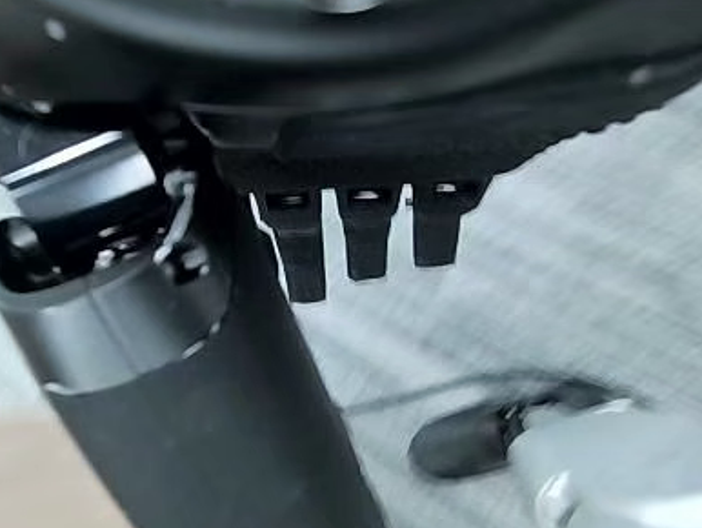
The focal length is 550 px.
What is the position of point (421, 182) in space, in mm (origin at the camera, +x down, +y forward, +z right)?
(-11, 78, 9)

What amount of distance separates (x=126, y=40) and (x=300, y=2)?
14mm

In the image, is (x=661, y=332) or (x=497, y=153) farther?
(x=661, y=332)

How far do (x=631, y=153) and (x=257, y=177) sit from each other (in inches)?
23.28

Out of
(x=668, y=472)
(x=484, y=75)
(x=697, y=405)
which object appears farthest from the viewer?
(x=697, y=405)

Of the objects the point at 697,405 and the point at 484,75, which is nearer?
the point at 484,75

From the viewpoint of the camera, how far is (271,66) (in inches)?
1.89

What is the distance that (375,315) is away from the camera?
2.027ft

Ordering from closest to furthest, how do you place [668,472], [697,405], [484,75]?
1. [484,75]
2. [668,472]
3. [697,405]

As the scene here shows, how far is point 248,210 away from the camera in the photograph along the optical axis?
0.231 feet

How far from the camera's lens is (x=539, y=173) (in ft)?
1.964

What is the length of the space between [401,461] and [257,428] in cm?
54.8

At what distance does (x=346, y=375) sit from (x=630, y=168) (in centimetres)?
34.8

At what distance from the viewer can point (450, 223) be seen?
13.6cm

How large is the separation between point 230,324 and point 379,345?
0.554 metres

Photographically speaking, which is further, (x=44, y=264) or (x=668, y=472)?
(x=668, y=472)

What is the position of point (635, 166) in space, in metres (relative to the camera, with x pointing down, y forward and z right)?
(-0.090, 0.577, 0.270)

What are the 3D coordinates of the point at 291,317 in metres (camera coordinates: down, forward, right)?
(0.007, 0.075, -0.008)

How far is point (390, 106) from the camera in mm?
54

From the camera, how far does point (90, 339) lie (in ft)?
0.187

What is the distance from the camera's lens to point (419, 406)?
0.581 metres

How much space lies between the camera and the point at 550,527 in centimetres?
26.9

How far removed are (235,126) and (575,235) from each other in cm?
56.9
